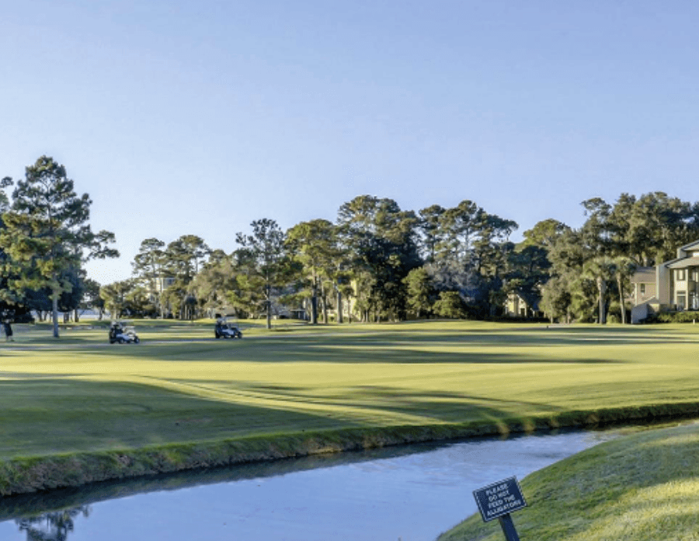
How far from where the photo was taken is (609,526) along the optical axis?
40.0ft

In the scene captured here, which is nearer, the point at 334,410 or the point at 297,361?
the point at 334,410

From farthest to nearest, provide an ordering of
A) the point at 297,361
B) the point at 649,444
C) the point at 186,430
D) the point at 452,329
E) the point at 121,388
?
the point at 452,329 > the point at 297,361 > the point at 121,388 > the point at 186,430 > the point at 649,444

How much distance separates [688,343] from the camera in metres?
61.4

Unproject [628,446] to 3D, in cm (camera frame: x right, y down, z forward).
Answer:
(572, 365, 1952)

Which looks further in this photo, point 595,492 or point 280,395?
point 280,395

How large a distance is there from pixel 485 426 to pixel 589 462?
11264 mm

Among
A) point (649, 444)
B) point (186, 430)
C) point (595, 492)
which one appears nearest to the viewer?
point (595, 492)

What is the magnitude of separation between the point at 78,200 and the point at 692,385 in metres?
48.7

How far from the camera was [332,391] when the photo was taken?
34.2 metres

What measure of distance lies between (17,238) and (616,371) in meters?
45.5

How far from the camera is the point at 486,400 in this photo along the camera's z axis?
33691 mm

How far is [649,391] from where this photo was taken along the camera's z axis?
3654cm

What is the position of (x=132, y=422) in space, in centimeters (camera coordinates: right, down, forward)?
(-621, 436, 2572)

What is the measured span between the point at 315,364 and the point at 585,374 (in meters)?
12.4

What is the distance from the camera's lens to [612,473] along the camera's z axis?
16.2 metres

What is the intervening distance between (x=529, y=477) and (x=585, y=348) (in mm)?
39630

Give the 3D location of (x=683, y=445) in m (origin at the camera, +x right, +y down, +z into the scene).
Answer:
(6.13, 3.25, 17.59)

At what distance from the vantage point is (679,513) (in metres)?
11.7

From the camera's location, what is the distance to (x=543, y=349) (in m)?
56.8

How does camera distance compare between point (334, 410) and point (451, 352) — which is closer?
point (334, 410)

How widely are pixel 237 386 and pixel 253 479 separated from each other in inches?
513

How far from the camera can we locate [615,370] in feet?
141
